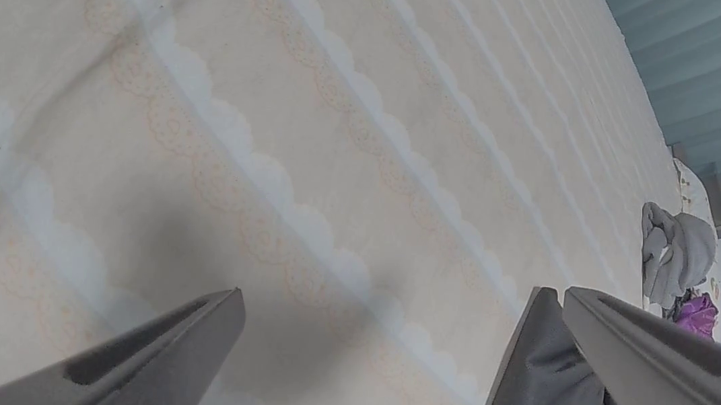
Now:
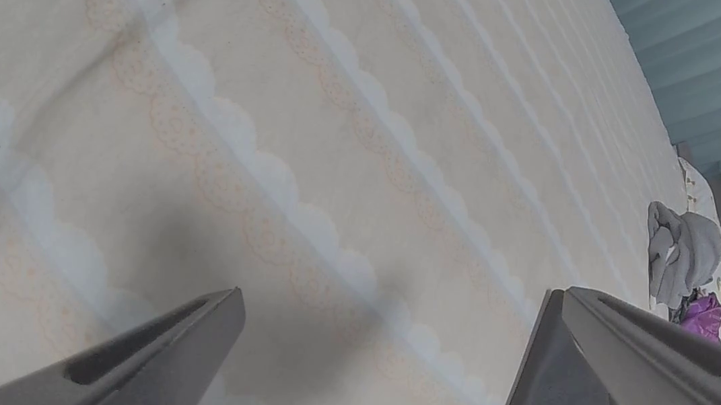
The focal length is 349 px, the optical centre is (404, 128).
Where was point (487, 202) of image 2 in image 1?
[480, 202]
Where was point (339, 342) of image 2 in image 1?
[333, 340]
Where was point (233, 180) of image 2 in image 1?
[229, 181]
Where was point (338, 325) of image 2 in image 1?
[332, 324]
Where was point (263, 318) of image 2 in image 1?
[259, 316]
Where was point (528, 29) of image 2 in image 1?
[524, 30]
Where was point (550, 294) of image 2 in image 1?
[537, 293]
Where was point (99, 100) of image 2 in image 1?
[98, 102]
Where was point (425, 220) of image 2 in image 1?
[419, 220]
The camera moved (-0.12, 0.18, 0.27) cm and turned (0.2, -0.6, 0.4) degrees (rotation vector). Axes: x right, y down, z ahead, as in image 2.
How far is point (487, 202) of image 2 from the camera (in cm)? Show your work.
Same point in image 1: (480, 202)
Lens distortion: small
With the camera's turn undone = (480, 202) rotated by (-0.2, 0.6, -0.4) degrees = (484, 203)
Parallax in x = 484 − 487 = -3 px, too small to triangulate
Estimated depth ≈ 23.4 cm
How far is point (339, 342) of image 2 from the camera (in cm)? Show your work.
Same point in image 1: (333, 340)
Lens distortion: too large to triangulate
Estimated depth ≈ 13.6 cm
